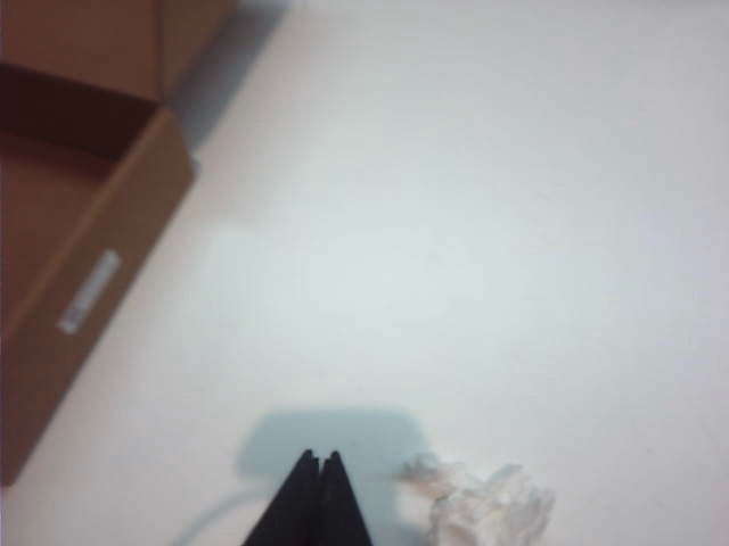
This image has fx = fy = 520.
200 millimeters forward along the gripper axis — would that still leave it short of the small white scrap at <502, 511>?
No

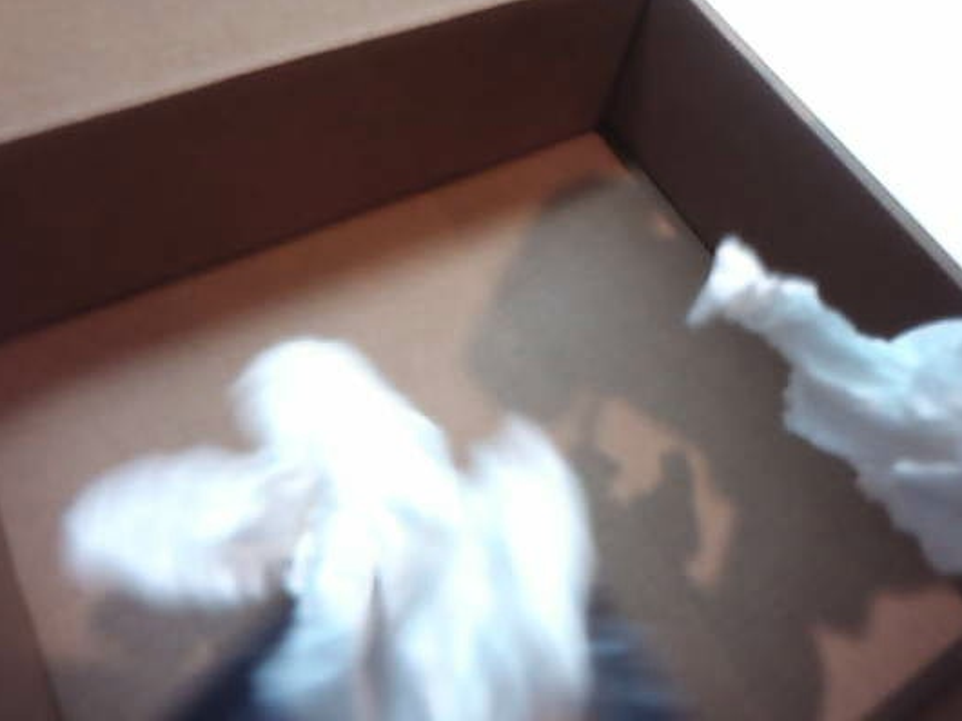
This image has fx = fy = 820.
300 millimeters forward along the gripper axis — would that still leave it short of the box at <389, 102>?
No

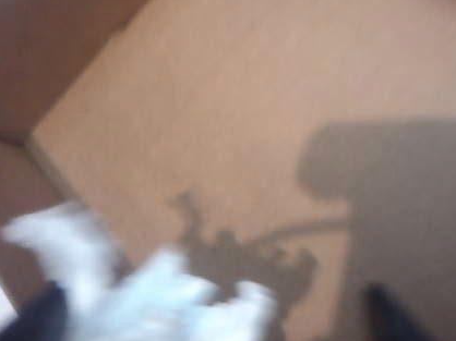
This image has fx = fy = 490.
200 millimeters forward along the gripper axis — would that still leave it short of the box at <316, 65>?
No

